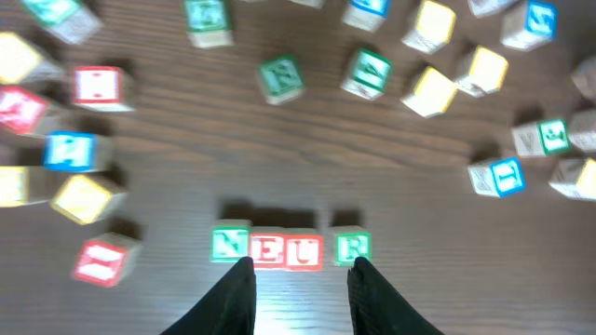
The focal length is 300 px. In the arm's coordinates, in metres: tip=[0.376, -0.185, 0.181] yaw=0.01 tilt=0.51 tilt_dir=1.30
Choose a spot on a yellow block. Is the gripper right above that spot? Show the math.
Yellow block: at (21, 59)
Where the gripper would land: (268, 210)
Gap right in the image ≈ -0.189 m
Gap up in the image ≈ 0.119 m
Image right, in the arm's axes = (cos(yaw), sin(yaw)) = (cos(0.01), sin(0.01)) = (1.000, 0.010)
Image up, in the arm's axes = (-sin(yaw), cos(yaw)) = (-0.010, 1.000)
Move = gap right * image right + gap up * image up = -0.189 * (1.000, 0.010) + 0.119 * (-0.010, 1.000) = (-0.190, 0.117) m
Goal = tip + move = (0.376, -0.185) + (-0.190, 0.117) = (0.186, -0.068) m
Distance to move = sqrt((-0.190)^2 + 0.117^2) = 0.223 m
Lined up (within 0.02 m)? 0.223 >= 0.02, so no
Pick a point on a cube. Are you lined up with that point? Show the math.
Cube: at (369, 68)
Where the gripper would land: (268, 210)
Gap right in the image ≈ 0.084 m
Gap up in the image ≈ 0.126 m
Image right, in the arm's axes = (cos(yaw), sin(yaw)) = (cos(0.01), sin(0.01)) = (1.000, 0.010)
Image up, in the arm's axes = (-sin(yaw), cos(yaw)) = (-0.010, 1.000)
Move = gap right * image right + gap up * image up = 0.084 * (1.000, 0.010) + 0.126 * (-0.010, 1.000) = (0.083, 0.127) m
Goal = tip + move = (0.376, -0.185) + (0.083, 0.127) = (0.459, -0.058) m
Distance to move = sqrt(0.083^2 + 0.127^2) = 0.152 m
Lined up (within 0.02 m)? 0.152 >= 0.02, so no
